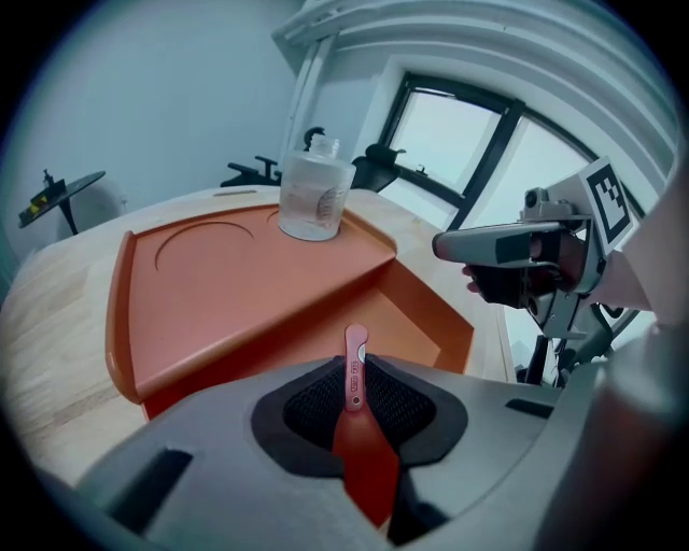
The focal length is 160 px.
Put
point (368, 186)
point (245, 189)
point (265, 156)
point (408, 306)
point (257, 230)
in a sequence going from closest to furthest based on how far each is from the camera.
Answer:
point (257, 230) < point (408, 306) < point (245, 189) < point (368, 186) < point (265, 156)

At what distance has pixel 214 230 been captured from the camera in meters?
0.119

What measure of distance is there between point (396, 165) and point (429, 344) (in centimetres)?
150.4

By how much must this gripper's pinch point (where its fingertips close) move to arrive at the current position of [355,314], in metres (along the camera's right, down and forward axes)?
(0.000, -0.008, 0.077)

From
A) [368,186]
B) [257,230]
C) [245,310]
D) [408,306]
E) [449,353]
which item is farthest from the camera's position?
[368,186]

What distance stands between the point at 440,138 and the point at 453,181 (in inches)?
14.35

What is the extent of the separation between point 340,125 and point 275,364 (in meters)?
1.692

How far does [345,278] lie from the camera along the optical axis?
4.99 inches

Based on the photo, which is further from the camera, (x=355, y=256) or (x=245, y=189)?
(x=245, y=189)

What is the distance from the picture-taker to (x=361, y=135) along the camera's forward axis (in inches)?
41.30

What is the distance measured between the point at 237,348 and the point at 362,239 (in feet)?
0.519

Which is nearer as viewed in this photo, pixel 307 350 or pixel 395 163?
pixel 307 350

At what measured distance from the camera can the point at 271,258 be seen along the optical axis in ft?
0.387

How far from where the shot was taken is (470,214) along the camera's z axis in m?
0.991

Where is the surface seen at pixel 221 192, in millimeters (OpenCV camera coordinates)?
(-333, -219, 334)

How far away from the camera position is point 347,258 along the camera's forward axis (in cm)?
14.7

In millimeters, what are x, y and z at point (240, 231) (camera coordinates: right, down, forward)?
(-98, -40, 129)

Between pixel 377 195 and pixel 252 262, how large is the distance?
2.710ft

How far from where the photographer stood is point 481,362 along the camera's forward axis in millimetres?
198

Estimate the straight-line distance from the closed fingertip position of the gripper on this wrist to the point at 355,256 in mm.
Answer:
84

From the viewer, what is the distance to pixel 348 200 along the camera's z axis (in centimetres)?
54.2

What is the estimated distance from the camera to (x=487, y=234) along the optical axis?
0.092m

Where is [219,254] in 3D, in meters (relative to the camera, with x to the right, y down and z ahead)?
(-0.097, -0.016, 0.103)

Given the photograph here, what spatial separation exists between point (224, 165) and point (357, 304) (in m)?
2.034

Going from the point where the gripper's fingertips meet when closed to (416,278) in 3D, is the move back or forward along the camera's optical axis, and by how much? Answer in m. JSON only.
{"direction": "forward", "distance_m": 0.074}

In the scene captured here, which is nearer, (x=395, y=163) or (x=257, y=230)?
(x=257, y=230)

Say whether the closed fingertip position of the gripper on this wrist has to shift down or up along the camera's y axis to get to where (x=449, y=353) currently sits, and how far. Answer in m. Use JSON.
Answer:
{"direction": "down", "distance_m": 0.037}
